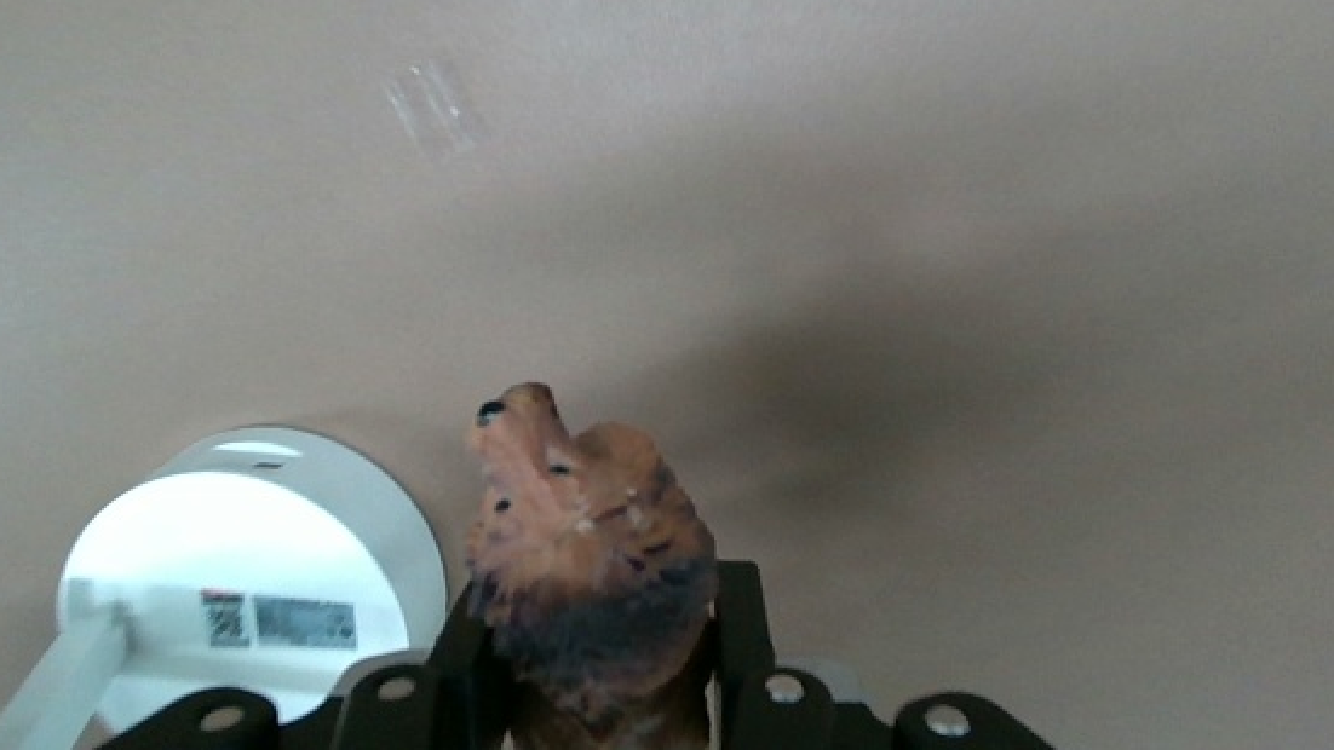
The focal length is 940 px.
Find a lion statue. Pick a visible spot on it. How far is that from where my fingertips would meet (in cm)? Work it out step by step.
Where the fingertips would meet: at (614, 614), depth ≈ 16.4 cm
Lion statue: at (589, 572), depth ≈ 13.2 cm
Forward = object depth − fingertip depth = 13.2 − 16.4 = -3.2 cm
Right of the fingertips ≈ -0.1 cm
Down from the fingertips ≈ -1.8 cm
Straight-line distance = √(forward² + right² + down²) = √((-3.2)² + (-0.1)² + (-1.8)²) = 3.7 cm
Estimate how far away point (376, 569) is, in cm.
29.2
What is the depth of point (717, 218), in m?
0.29
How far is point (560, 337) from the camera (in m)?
0.30
